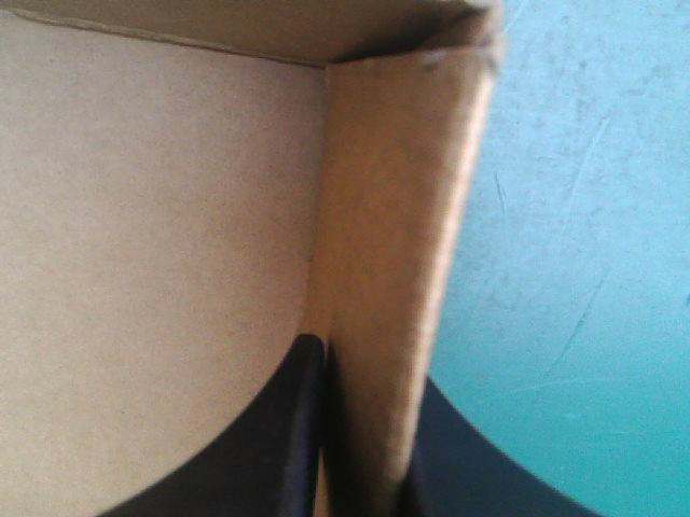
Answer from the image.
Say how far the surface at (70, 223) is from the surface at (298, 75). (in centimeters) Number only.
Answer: 8.1
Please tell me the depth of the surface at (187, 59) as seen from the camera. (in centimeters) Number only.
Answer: 14.9
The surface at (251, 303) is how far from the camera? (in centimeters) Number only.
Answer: 16.9
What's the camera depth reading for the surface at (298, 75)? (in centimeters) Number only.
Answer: 15.1
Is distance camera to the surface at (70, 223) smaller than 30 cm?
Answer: yes
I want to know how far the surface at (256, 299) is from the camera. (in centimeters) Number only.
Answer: 16.9
